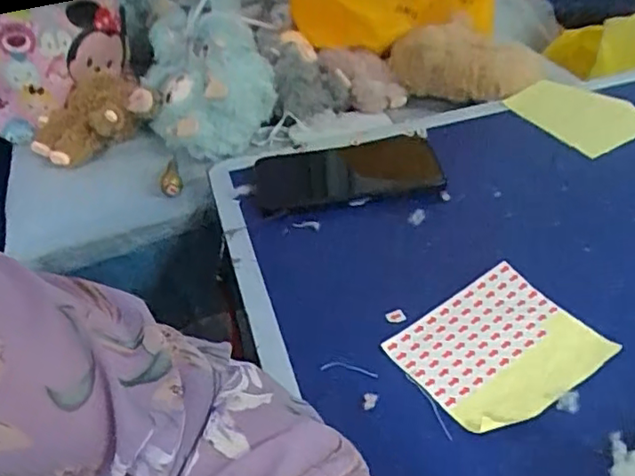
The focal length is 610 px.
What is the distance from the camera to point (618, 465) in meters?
0.312

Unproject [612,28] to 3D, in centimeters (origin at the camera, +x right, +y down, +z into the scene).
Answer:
(46.2, -32.8, 94.9)

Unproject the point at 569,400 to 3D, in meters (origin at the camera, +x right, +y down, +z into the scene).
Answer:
(0.153, 0.099, 0.367)

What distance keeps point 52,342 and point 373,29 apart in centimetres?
47.6

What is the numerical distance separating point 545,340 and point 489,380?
0.053 meters

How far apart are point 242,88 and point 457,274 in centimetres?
27.9

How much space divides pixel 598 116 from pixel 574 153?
10.3cm

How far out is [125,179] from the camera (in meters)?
0.611

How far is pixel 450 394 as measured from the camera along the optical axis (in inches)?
14.91

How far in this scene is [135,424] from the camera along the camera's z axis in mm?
275

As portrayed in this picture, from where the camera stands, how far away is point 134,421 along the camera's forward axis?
27.6 cm

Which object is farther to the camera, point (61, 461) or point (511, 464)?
point (511, 464)

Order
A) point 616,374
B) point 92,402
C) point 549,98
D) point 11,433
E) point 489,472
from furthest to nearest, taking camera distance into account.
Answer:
point 549,98, point 616,374, point 489,472, point 92,402, point 11,433

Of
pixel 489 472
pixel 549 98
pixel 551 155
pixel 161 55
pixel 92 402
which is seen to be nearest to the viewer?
pixel 92 402

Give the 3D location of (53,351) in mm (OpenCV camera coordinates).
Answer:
(-110, 47, 252)

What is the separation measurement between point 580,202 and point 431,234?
123mm

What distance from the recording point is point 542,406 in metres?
0.367

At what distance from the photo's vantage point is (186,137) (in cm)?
60.6

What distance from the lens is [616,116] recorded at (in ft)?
2.090

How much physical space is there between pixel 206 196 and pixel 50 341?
32.1cm

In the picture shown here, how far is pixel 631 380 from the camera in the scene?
0.393 meters

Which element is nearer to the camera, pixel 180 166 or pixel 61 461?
pixel 61 461

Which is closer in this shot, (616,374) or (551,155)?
(616,374)
